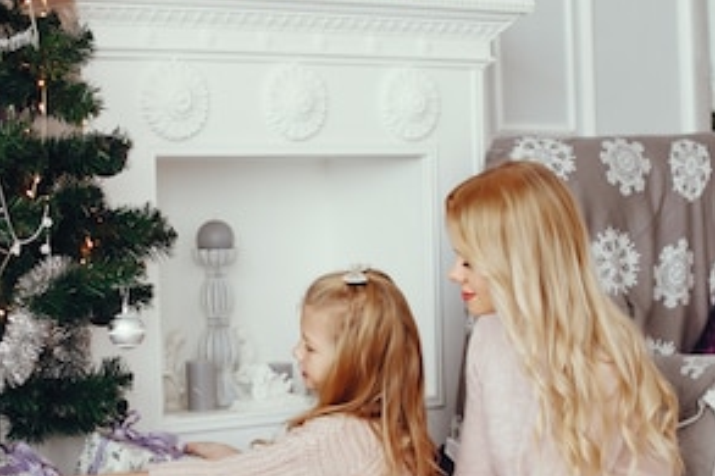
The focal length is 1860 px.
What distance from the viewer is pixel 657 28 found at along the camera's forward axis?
5.10 meters

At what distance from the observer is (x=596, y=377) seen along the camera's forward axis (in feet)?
9.63

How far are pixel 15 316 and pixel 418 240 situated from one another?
4.21 ft

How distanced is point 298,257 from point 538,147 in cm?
67

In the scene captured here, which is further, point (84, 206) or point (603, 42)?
point (603, 42)

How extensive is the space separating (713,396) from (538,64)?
1.71 meters

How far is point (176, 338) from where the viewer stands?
4.04 meters

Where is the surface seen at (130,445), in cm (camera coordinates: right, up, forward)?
(-39, -36, 318)

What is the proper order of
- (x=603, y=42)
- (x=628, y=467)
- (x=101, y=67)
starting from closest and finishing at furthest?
(x=628, y=467)
(x=101, y=67)
(x=603, y=42)

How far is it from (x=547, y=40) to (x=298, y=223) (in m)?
0.91

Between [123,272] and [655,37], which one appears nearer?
[123,272]

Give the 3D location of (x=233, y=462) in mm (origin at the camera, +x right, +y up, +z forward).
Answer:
(-201, -364, 3003)

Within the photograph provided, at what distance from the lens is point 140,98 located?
360cm

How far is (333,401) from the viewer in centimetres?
309

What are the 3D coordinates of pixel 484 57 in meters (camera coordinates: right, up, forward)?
(0.28, 0.40, 4.15)

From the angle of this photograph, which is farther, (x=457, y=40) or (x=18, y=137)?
(x=457, y=40)

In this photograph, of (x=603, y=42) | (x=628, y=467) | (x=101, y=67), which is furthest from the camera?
(x=603, y=42)

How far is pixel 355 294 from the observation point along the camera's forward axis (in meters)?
3.10

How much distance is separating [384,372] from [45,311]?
569mm

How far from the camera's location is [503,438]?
3014 millimetres

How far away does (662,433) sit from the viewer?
9.77 ft

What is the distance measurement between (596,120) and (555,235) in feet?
6.33

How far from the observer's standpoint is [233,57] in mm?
3751
